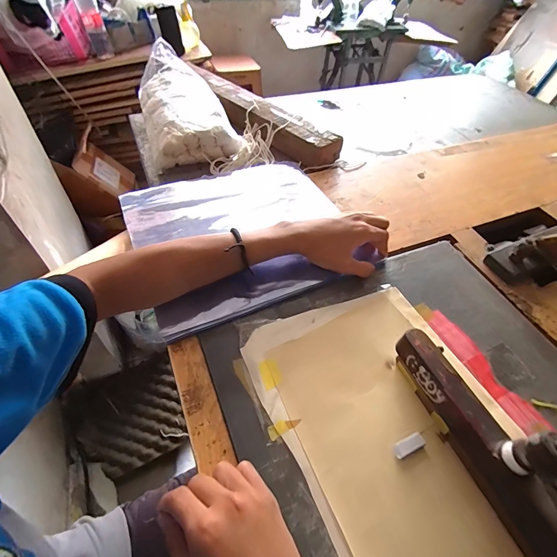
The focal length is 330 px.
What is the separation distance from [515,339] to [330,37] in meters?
2.301

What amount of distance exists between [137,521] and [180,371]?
11.98 inches

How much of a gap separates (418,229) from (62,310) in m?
0.494

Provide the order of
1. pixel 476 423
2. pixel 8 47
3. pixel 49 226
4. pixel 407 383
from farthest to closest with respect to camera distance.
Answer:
pixel 8 47 > pixel 49 226 > pixel 407 383 > pixel 476 423

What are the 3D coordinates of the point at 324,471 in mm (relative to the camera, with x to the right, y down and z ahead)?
(42, 174, 295)

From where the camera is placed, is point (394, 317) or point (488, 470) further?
point (394, 317)

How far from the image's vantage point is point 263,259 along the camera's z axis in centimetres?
41.5

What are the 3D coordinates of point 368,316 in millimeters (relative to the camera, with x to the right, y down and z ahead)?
(111, 46, 401)

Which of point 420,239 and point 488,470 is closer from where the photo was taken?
point 488,470

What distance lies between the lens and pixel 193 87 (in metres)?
0.645

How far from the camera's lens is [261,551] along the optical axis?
0.224 m

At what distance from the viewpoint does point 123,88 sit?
124.9cm

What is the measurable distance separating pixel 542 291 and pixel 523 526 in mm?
315

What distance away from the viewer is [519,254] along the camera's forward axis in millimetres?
457

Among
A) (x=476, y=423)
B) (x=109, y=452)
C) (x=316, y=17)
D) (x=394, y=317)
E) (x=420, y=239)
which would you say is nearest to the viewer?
(x=476, y=423)

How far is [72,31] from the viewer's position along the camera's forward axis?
114.9cm

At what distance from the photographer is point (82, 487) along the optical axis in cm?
102.4

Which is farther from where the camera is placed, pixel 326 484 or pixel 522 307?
pixel 522 307

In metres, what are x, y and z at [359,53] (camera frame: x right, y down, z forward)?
(0.548, -1.521, 2.200)

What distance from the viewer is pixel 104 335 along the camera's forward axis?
42.80 inches

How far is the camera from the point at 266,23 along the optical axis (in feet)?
6.983

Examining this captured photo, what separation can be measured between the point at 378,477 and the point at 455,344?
0.185 m

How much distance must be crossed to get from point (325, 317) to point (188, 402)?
18.0 centimetres
